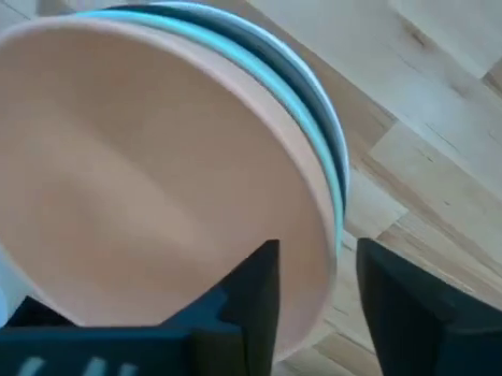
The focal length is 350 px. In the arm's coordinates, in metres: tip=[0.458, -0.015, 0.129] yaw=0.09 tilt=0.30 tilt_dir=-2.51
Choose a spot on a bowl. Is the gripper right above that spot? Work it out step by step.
Bowl: at (95, 226)
Going straight down, the gripper lands at: (361, 122)
Offset right in the picture ~ -0.118 m
Offset up in the picture ~ -0.030 m
Picture right, in the arm's axes = (cos(yaw), sin(yaw)) = (cos(0.09), sin(0.09)) = (0.996, 0.090)
Picture up, in the arm's axes = (-sin(yaw), cos(yaw)) = (-0.090, 0.996)
Move = offset right * picture right + offset up * picture up = -0.118 * (0.996, 0.090) + (-0.030) * (-0.090, 0.996) = (-0.115, -0.041) m
Goal = tip + move = (0.458, -0.015) + (-0.115, -0.041) = (0.343, -0.056) m
Distance to move = sqrt((-0.115)**2 + (-0.041)**2) = 0.122 m
Lined up (within 0.02 m)? 0.122 >= 0.02, so no
